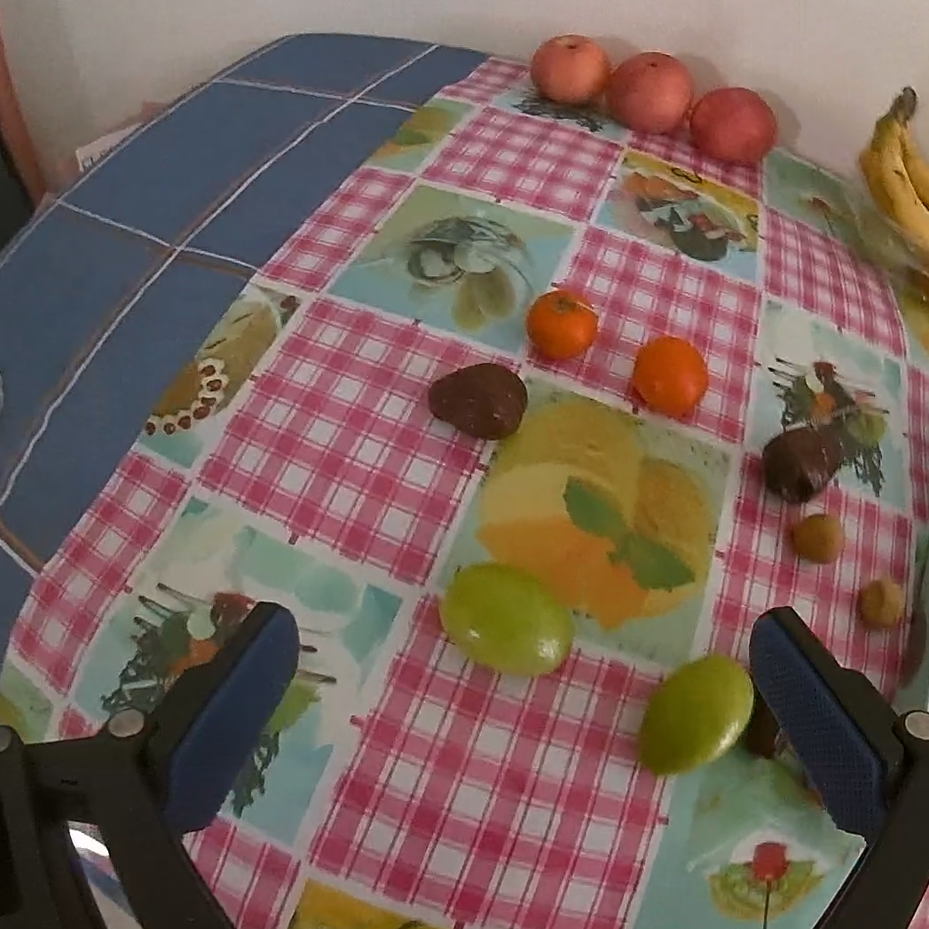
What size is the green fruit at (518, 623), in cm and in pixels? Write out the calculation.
True size ≈ 5.0 cm
Endpoints: (443, 595), (570, 643)
Size in the image = √((570 - 443)² + (643 - 595)²) = 136 px
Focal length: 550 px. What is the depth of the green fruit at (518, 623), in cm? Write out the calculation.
Depth = focal length × true size / size in the image = 550 × 5.0 / 136 = 20.2 cm
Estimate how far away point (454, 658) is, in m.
0.205
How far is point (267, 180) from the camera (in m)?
0.333
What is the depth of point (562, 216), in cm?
33.5
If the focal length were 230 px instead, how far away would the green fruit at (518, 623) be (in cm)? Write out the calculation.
Depth = focal length × true size / size in the image = 230 × 5.0 / 136 = 8.5 cm
